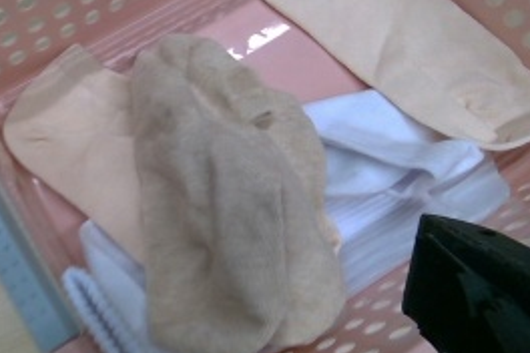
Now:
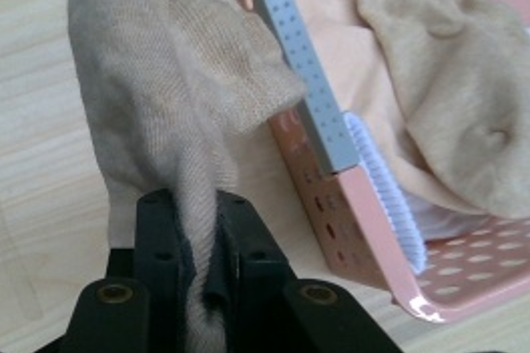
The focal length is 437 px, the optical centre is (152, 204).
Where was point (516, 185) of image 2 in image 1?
[295, 304]
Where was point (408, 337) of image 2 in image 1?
out of view
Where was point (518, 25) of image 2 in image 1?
[295, 107]
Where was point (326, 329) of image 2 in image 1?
on the gripper
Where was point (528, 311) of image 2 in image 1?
out of view
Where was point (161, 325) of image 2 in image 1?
on the gripper
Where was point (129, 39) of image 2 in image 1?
out of view
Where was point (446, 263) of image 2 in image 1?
out of view
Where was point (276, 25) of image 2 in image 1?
out of view
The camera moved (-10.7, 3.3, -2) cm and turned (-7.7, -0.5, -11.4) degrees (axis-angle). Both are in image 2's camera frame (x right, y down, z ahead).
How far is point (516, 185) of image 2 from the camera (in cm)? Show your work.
Same point in image 1: (295, 304)
Lens distortion: small
Without the rotation = (295, 304) rotated by (7.7, 0.5, 11.4) degrees = (279, 270)
Parallax in x = 279 - 516 = -237 px
Pixels from centre = 279 - 152 = 127 px
Depth = (focal length · move right - pixels from centre · move ahead) / parallax = (437 · (-10.7) - 127 · (-2)) / (-237) = (-4675.9 - (-254)) / (-237) = -4421.9 / (-237) = 18.7 cm
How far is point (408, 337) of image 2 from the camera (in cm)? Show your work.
Same point in image 1: out of view, so can't triangulate
Depth ≈ 24.2 cm
